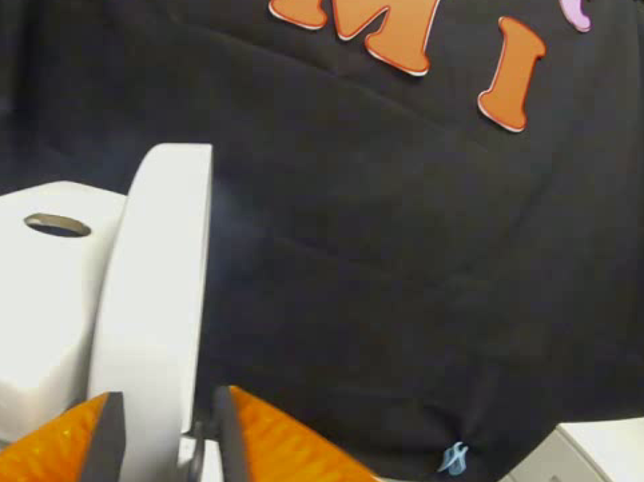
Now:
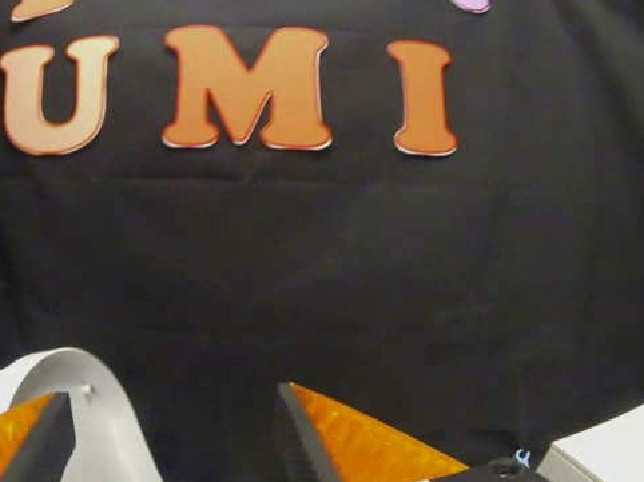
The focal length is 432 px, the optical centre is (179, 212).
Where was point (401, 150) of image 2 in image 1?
[480, 108]
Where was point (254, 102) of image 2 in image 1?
[370, 8]
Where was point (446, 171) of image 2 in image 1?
[509, 145]
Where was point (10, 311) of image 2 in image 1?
[11, 142]
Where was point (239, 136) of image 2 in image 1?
[345, 32]
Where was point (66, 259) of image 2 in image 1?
[105, 100]
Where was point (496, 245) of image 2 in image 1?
[521, 229]
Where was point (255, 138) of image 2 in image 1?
[360, 40]
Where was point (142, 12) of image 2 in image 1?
out of view
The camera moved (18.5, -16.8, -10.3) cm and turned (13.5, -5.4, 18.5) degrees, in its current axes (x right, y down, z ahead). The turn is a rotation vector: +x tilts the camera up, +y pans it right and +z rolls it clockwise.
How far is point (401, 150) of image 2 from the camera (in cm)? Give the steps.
In image 1: (480, 108)
Lens distortion: too large to triangulate
Depth by eye ≈ 99.0 cm
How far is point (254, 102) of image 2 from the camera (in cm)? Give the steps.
In image 1: (370, 8)
Lens distortion: too large to triangulate
Depth by eye ≈ 105.7 cm
